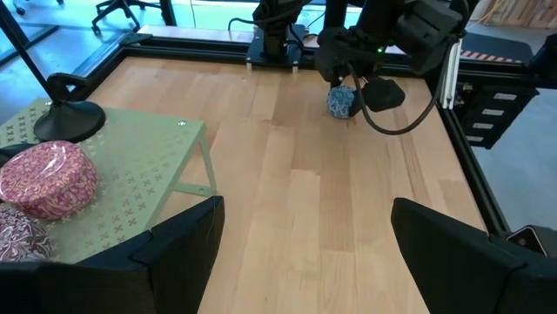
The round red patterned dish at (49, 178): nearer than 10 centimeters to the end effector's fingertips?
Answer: no
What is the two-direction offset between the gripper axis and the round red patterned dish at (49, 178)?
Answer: 19.0 centimeters to the left and 3.2 centimeters down
